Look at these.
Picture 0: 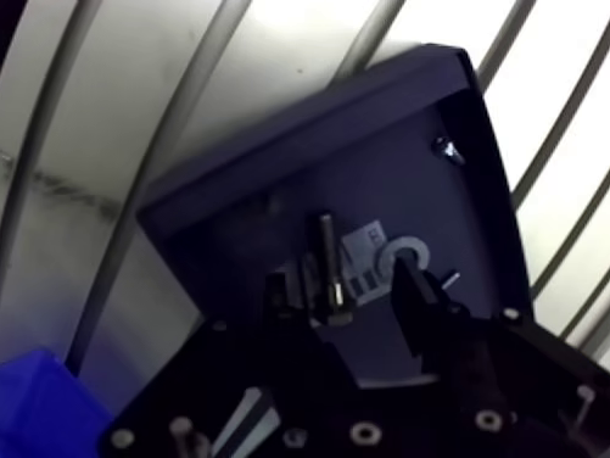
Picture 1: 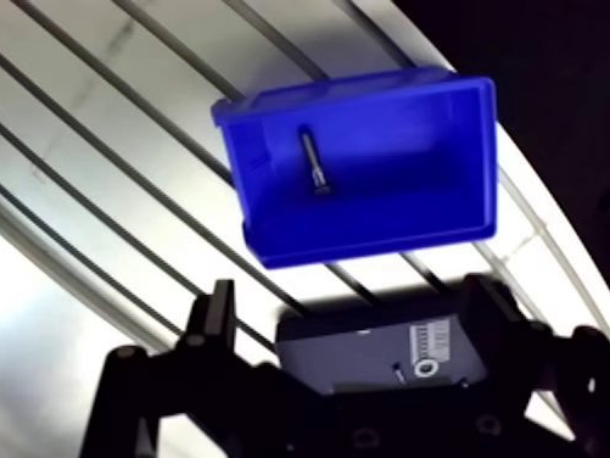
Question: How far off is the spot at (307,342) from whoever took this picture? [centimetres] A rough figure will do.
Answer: 40

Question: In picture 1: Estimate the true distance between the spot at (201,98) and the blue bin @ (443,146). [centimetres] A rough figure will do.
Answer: 18

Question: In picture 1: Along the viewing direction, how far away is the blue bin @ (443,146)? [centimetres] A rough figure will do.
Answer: 33

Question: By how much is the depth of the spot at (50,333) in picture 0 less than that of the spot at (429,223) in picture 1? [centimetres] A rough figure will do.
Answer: 10

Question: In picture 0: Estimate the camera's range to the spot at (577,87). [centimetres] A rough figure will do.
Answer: 19

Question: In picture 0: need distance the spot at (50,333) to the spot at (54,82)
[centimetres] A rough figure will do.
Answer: 12

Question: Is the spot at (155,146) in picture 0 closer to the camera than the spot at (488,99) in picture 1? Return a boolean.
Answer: true

